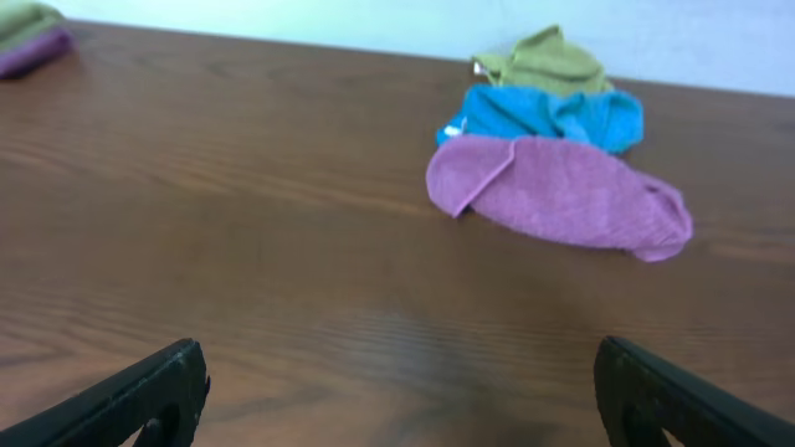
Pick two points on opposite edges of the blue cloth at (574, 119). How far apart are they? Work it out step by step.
Actual size ≈ 21.3 cm
Edge pixels: (457, 114), (642, 123)
Size in pixels = √((642 − 457)² + (123 − 114)²) = 185 px
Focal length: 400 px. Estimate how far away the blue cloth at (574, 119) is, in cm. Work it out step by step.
Distance from the camera = focal length × actual size ÷ size in pixels = 400 × 21.3 ÷ 185 = 46.1 cm
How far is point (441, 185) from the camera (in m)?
0.398
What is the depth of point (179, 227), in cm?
37.8
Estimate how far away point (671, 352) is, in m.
0.318
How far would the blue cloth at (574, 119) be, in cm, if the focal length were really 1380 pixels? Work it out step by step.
Distance from the camera = focal length × actual size ÷ size in pixels = 1380 × 21.3 ÷ 185 = 158.9 cm
